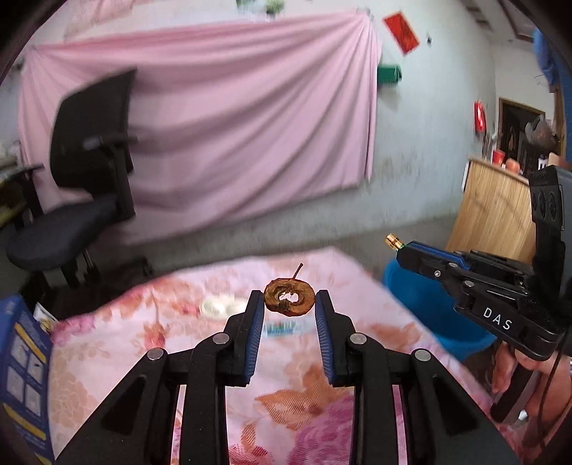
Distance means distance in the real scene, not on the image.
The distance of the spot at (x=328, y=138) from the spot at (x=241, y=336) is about 1.099m.
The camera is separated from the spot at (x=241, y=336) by 0.080m.
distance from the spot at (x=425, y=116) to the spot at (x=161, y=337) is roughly 1.977m
